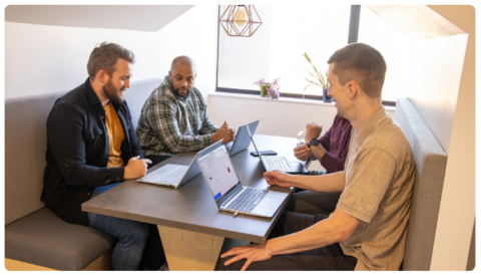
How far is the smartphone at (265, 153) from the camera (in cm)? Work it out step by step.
Edge pixels: (250, 154), (276, 152)
Real span across the view ~ 16.4 cm
Apparent span = sqrt((276 - 250)**2 + (154 - 152)**2) = 26 px
Focal length ~ 380 px
Depth = focal length * real span / apparent span = 380 * 16.4 / 26 = 239.7 cm
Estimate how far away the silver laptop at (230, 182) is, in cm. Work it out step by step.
Edge pixels: (197, 158), (273, 216)
Real span across the view ~ 39.3 cm
Apparent span = sqrt((273 - 197)**2 + (216 - 158)**2) = 96 px
Depth = focal length * real span / apparent span = 380 * 39.3 / 96 = 155.6 cm
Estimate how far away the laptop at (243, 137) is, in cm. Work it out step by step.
Edge pixels: (253, 121), (231, 156)
Real span across the view ~ 24.7 cm
Apparent span = sqrt((253 - 231)**2 + (156 - 121)**2) = 41 px
Depth = focal length * real span / apparent span = 380 * 24.7 / 41 = 228.9 cm
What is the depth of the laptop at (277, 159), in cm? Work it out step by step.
Edge pixels: (247, 129), (306, 171)
Real span across the view ~ 41.1 cm
Apparent span = sqrt((306 - 247)**2 + (171 - 129)**2) = 72 px
Depth = focal length * real span / apparent span = 380 * 41.1 / 72 = 216.9 cm
